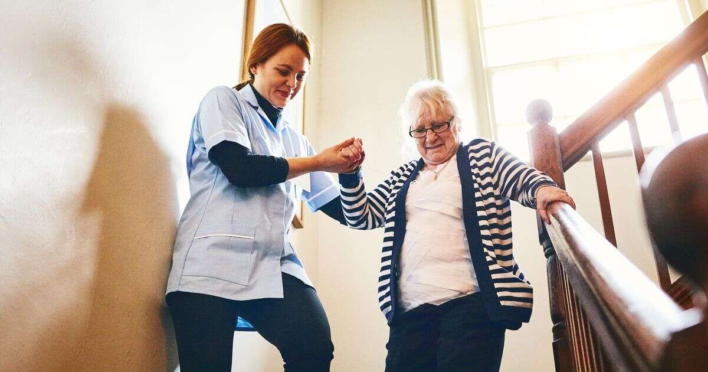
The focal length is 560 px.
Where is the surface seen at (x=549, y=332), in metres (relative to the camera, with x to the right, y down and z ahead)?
(0.89, 0.67, 2.55)

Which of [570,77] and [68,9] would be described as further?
[570,77]

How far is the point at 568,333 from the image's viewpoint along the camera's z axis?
119 centimetres

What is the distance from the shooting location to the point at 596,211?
9.12 feet

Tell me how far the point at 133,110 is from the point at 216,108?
19 cm

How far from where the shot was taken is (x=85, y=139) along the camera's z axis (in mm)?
1091

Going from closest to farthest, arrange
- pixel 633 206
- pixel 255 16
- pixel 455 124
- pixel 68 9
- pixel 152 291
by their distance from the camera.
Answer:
pixel 68 9, pixel 152 291, pixel 455 124, pixel 255 16, pixel 633 206

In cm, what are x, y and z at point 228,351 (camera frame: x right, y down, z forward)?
(-26, 34, 116)

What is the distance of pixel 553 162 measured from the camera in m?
1.61

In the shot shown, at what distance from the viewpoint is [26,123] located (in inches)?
36.7

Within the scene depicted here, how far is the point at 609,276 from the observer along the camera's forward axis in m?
0.57

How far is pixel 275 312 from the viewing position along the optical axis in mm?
1247

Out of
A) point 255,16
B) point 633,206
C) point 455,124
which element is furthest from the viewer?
point 633,206

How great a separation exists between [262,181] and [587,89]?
8.82ft

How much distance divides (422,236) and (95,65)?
0.85m

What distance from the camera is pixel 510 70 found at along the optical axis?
11.5 ft

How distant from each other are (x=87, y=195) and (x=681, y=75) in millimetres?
3328

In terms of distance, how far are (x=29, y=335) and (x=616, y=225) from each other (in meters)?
2.56

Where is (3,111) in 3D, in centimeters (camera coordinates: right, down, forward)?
(-56, -12, 88)

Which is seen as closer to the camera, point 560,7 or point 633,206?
point 633,206

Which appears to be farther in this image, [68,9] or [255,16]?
[255,16]

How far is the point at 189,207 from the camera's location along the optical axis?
4.33 ft

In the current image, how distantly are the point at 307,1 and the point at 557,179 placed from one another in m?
2.05
